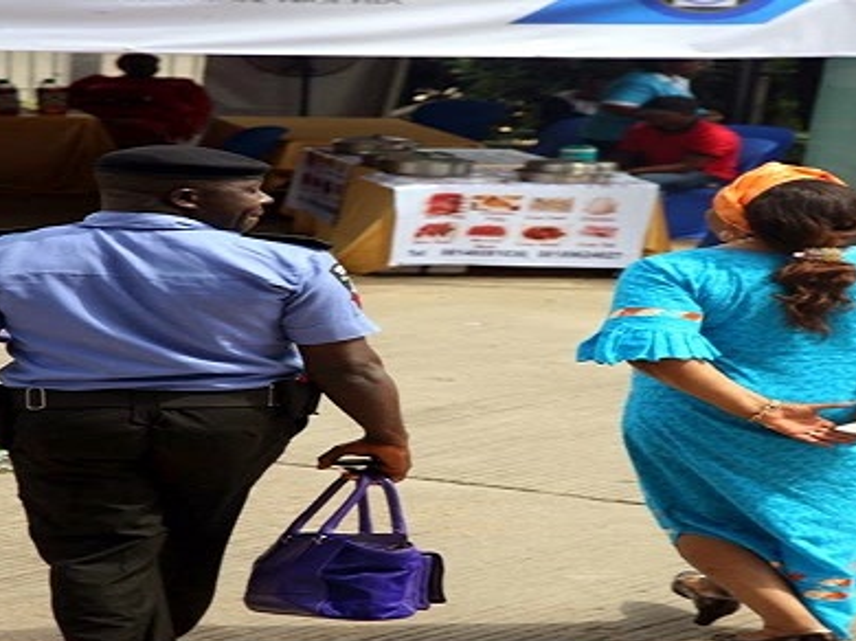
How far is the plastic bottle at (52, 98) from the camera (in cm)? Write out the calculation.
Edge pixels: (52, 77), (52, 115)
True span ≈ 26.6 cm
Span in the image = 115 − 77 = 38 px
Focal length ≈ 1980 px
Distance from the camera = focal length × true span ÷ span in the image = 1980 × 26.6 ÷ 38 = 1386.0 cm
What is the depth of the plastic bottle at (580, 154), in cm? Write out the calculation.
Edge pixels: (558, 153), (598, 153)
True span ≈ 22.3 cm
Span in the image = 598 − 558 = 40 px
Distance from the camera = focal length × true span ÷ span in the image = 1980 × 22.3 ÷ 40 = 1103.8 cm
